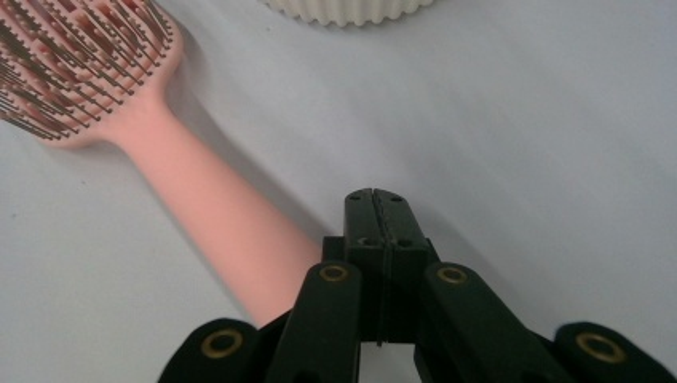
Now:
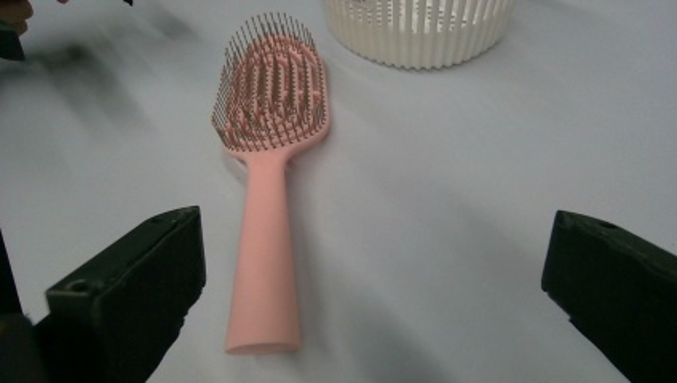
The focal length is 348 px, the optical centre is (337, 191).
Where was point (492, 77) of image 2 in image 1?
[444, 53]
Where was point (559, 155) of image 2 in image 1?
[511, 227]
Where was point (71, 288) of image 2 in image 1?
on the gripper
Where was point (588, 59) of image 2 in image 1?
[608, 31]
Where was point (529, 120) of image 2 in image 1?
[481, 151]
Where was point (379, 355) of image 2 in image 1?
out of view
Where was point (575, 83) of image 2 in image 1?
[573, 81]
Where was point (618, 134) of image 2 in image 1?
[612, 196]
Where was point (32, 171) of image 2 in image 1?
out of view
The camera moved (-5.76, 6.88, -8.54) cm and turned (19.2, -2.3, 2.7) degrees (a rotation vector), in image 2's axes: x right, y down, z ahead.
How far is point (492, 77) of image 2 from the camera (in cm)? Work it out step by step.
Match in image 1: (444, 53)
Lens distortion: small
With the camera's turn undone = (444, 53) rotated by (-19.2, 2.3, -2.7) degrees = (448, 171)
Shift in y = 171 − 77 = 94 px
Pixels from centre = 171 − 191 = -20 px
Depth = (focal length × move down − pixels from centre × move ahead) / shift = (348 × 6.88 − (-20) × (-8.54)) / 94 = (2394.24 − 170.8) / 94 = 2223.44 / 94 = 23.7 cm
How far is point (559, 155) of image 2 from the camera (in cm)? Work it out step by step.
Match in image 1: (511, 227)
Lens distortion: small
With the camera's turn undone = (511, 227) rotated by (-19.2, 2.3, -2.7) degrees = (551, 346)
Shift in y = 346 − 155 = 191 px
Pixels from centre = 346 − 191 = 155 px
Depth = (focal length × move down − pixels from centre × move ahead) / shift = (348 × 6.88 − 155 × (-8.54)) / 191 = (2394.24 − (-1323.7)) / 191 = 3717.94 / 191 = 19.5 cm
